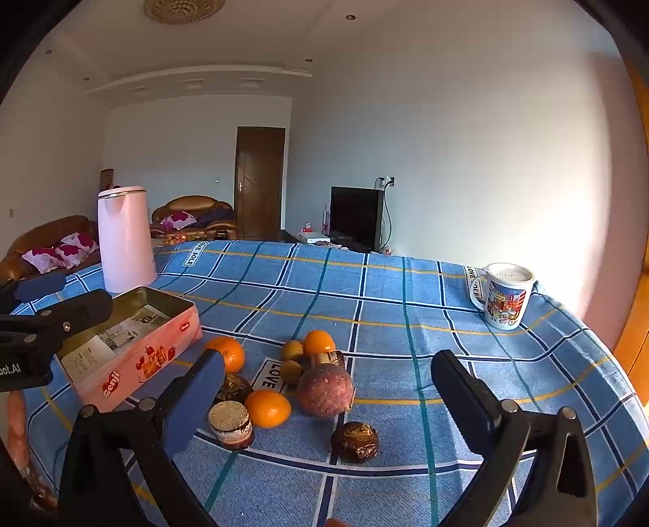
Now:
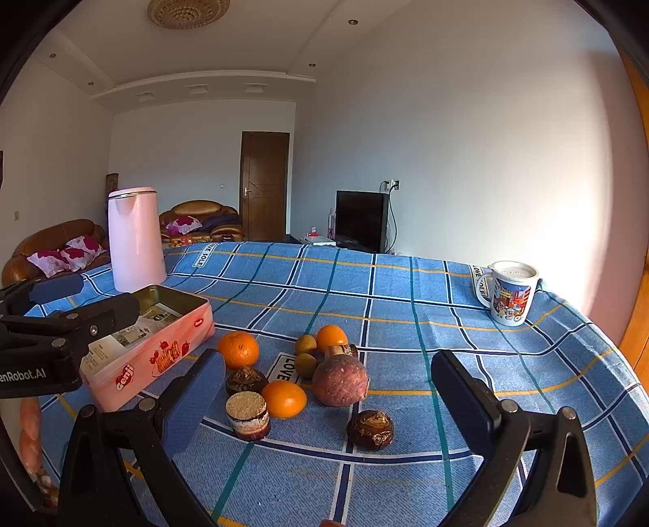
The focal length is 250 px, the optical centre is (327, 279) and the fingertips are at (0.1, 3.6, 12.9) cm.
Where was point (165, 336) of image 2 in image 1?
[151, 341]
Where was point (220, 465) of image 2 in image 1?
[204, 474]
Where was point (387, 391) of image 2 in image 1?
[374, 400]
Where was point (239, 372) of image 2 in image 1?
[224, 380]
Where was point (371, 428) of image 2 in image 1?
[355, 441]
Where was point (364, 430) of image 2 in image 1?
[348, 443]
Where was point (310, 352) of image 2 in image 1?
[296, 358]
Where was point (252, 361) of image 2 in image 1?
[236, 368]
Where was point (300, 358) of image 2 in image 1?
[286, 365]
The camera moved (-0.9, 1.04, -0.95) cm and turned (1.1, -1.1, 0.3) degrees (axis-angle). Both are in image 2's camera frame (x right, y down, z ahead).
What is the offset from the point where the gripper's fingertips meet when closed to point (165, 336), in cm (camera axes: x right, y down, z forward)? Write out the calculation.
Match in image 1: (151, 341)
Lens distortion: too large to triangulate
Estimated depth ≈ 22.8 cm
Right of the camera ≈ -17.8 cm
Down from the camera ≈ 6.3 cm
Offset = (right, down, depth) - fingertips = (-17.8, 6.3, 22.8) - (0.1, 3.6, 12.9) = (-17.9, 2.7, 9.9) cm
Would closing now pinch that exact spot? no
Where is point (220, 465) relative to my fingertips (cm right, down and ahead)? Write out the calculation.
Match in image 1: (204, 474)
Lens distortion: too large to triangulate
Estimated depth ≈ 13.6 cm
Right of the camera ≈ -8.1 cm
Down from the camera ≈ 14.0 cm
Offset = (right, down, depth) - fingertips = (-8.1, 14.0, 13.6) - (0.1, 3.6, 12.9) = (-8.2, 10.4, 0.7) cm
Would closing now pinch that exact spot? no
